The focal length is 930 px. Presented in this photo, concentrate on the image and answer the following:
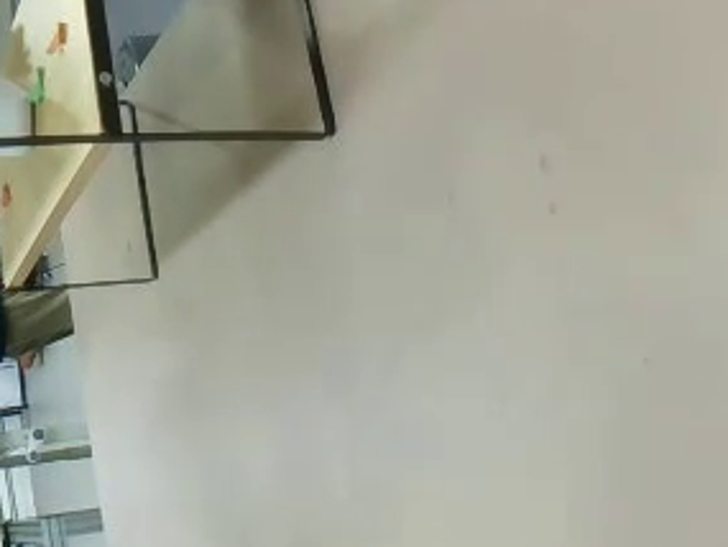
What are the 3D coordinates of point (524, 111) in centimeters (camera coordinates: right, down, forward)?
(8.3, -8.3, 45.8)

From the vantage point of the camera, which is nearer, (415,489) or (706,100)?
(706,100)

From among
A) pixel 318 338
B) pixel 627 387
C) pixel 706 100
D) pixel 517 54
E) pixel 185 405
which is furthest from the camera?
pixel 185 405

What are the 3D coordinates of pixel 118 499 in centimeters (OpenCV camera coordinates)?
(-31.8, 29.5, 114.2)

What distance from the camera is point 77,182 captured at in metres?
0.606

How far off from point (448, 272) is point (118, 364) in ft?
2.231

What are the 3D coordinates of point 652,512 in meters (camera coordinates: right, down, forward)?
(0.134, 0.106, 0.396)

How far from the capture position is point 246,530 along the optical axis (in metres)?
0.791

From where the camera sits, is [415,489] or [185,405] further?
[185,405]

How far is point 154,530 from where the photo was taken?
1023mm

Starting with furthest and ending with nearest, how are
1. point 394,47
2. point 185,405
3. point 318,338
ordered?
point 185,405 → point 318,338 → point 394,47

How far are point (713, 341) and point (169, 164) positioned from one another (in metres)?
0.641

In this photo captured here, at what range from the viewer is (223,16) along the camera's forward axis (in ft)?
2.489

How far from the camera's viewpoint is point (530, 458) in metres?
0.470

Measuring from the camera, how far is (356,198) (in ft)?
1.976

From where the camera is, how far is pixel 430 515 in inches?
21.60

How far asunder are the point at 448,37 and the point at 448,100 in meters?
0.036

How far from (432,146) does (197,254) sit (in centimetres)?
38.0

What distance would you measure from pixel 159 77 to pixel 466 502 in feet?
1.879

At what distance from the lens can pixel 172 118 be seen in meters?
0.882

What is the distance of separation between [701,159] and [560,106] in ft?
0.293

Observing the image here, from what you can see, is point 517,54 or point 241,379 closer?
point 517,54

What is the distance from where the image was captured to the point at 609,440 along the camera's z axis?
1.380 ft
